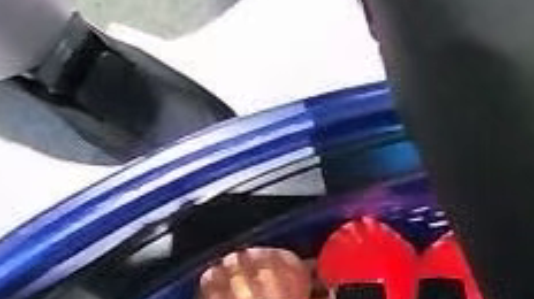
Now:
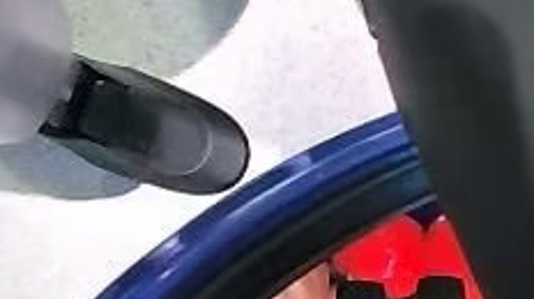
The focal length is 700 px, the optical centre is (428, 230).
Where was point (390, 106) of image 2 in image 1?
hidden
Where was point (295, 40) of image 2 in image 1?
[314, 45]
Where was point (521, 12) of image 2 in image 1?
on the gripper
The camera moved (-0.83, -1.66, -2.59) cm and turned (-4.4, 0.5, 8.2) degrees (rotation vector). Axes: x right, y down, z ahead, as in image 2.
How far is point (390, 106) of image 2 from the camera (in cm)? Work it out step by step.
Match in image 1: hidden, so can't triangulate
Depth: about 52.6 cm
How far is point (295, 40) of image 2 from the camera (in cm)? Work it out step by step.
Match in image 1: (314, 45)
Lens distortion: small
Corrected for the turn = (314, 45) rotated by (4.4, -0.5, -8.2) degrees = (275, 5)
Parallax in y = 5 - 40 = -35 px
Pixels from centre = 5 - 230 = -225 px
Depth = (focal length * move down - pixels from centre * move ahead) / parallax = (700 * (-1.66) - (-225) * (-2.59)) / (-35) = (-1162 - 582.75) / (-35) = -1744.75 / (-35) = 49.9 cm
